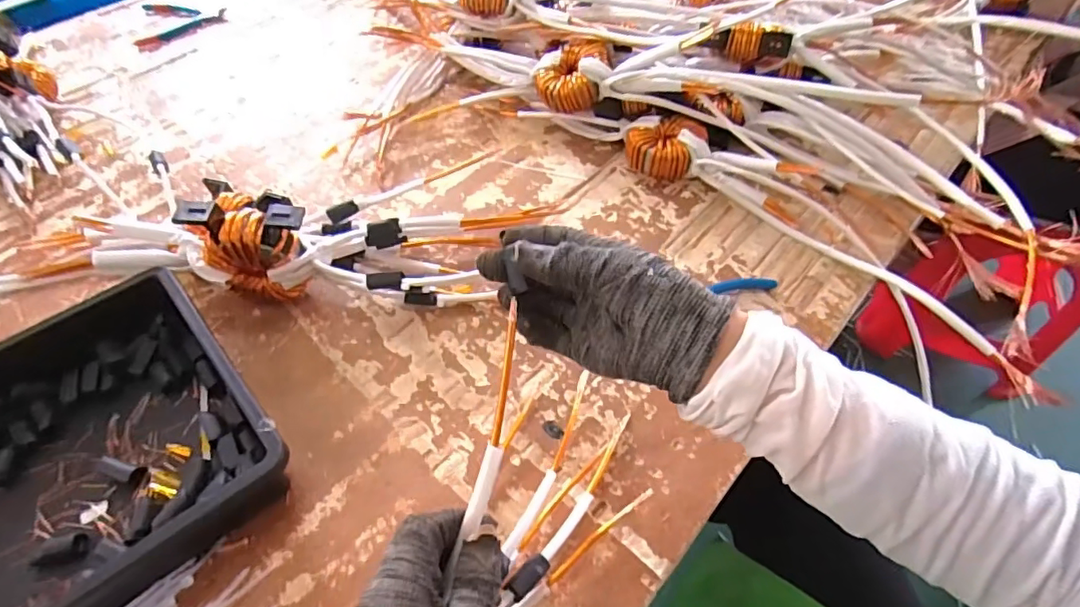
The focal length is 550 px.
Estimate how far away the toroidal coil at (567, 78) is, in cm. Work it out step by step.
Opposite edges: (537, 67), (609, 66)
Actual size: about 8.7 cm
Size in pixels = sqrt((609 - 537)^2 + (67 - 66)^2) = 72 px
Distance = focal length * actual size / size in pixels = 550 * 8.7 / 72 = 66.5 cm
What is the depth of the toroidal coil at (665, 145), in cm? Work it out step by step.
Opposite edges: (623, 140), (707, 140)
Actual size: about 9.8 cm
Size in pixels = 707 - 623 = 84 px
Distance = focal length * actual size / size in pixels = 550 * 9.8 / 84 = 64.2 cm
